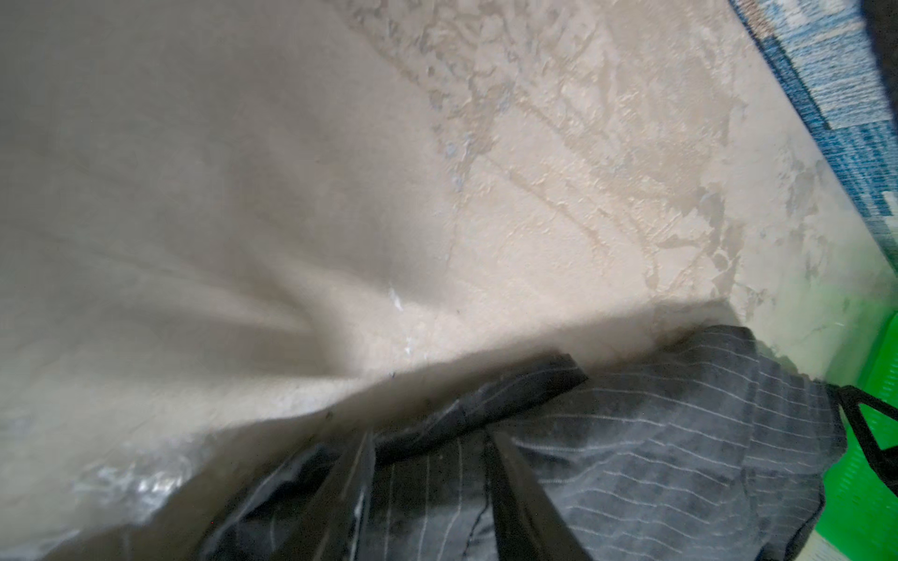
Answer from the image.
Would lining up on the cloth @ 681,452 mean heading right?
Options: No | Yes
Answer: Yes
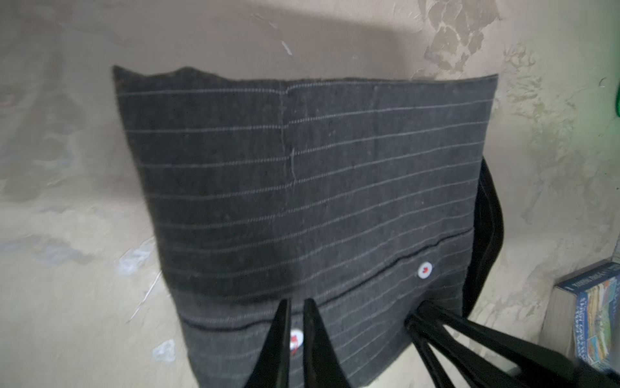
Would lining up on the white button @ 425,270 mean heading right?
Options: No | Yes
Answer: Yes
